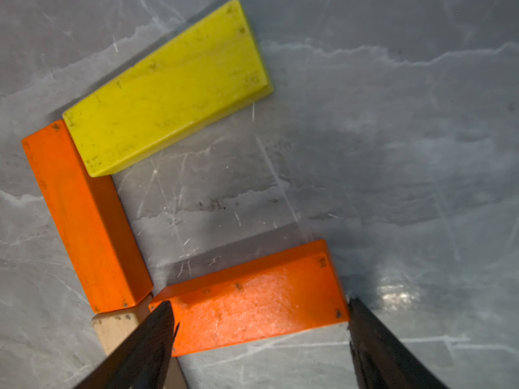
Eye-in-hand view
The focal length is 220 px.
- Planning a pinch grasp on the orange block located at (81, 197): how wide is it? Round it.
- 3 centimetres
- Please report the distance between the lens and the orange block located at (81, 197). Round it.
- 11 centimetres
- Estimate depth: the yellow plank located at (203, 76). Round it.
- 8 centimetres
